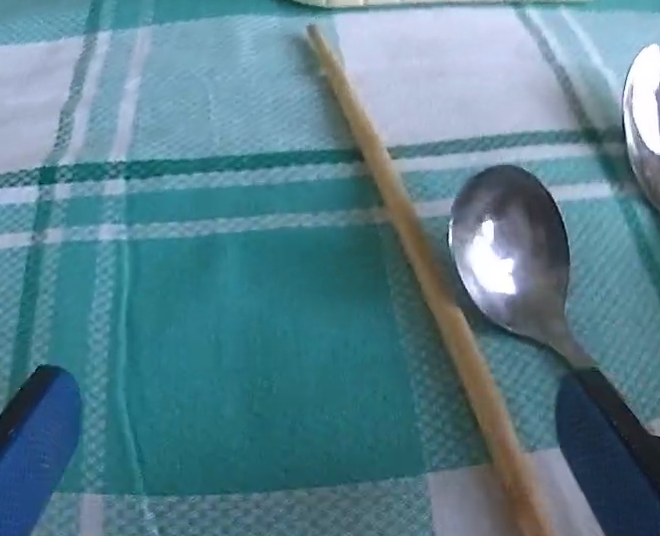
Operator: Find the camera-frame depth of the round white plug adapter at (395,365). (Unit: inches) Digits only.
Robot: no round white plug adapter visible
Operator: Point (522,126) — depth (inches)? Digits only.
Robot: 7.6
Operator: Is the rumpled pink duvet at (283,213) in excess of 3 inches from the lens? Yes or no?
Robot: not in the image
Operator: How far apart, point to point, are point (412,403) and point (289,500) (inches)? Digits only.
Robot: 1.4
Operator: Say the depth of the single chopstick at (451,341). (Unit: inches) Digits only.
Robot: 5.8
